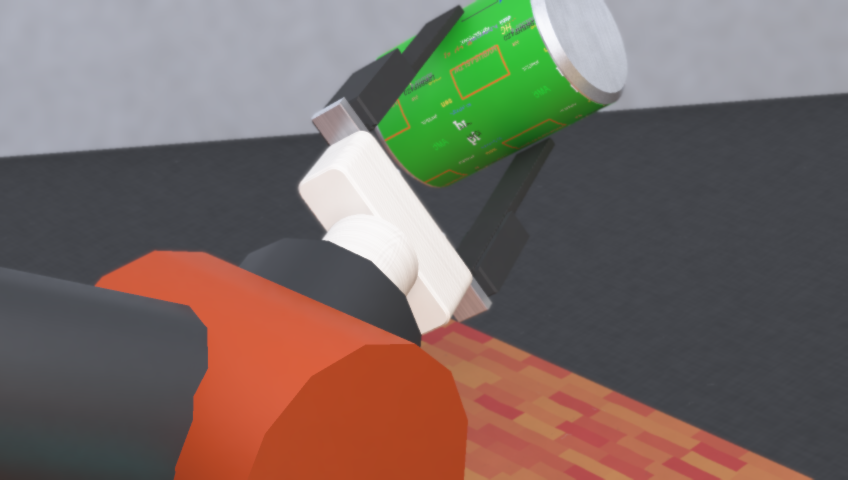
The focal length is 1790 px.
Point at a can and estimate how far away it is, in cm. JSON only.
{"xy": [503, 85], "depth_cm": 83.1}
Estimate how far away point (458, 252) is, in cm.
80.2
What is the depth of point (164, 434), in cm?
57.7
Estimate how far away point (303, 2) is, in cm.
302.7
